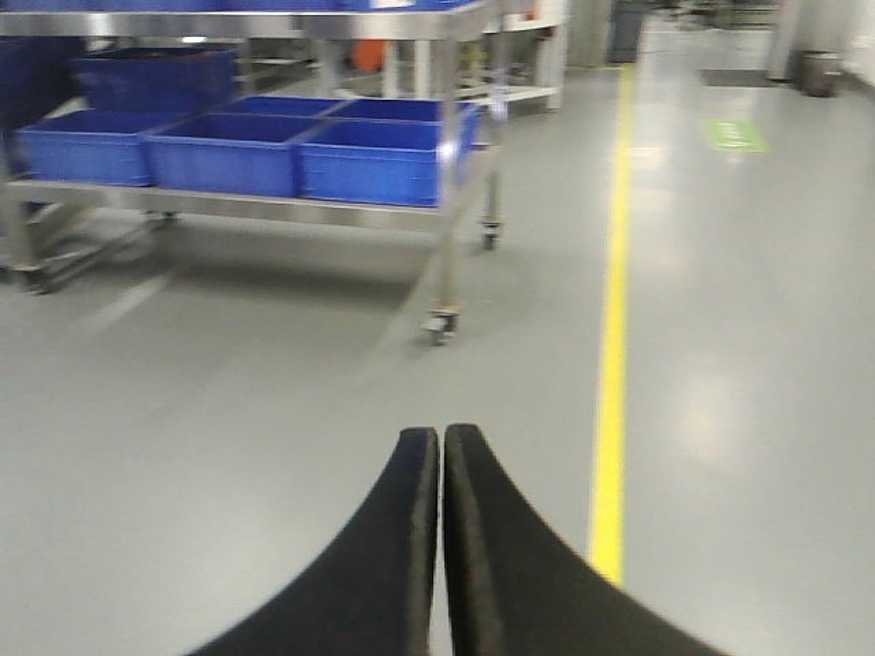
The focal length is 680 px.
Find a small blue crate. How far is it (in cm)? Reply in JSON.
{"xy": [265, 105], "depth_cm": 249.5}
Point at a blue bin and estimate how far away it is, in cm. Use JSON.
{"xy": [186, 81], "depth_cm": 229.2}
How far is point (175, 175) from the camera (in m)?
2.066
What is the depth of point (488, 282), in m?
2.345
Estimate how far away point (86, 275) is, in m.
2.456
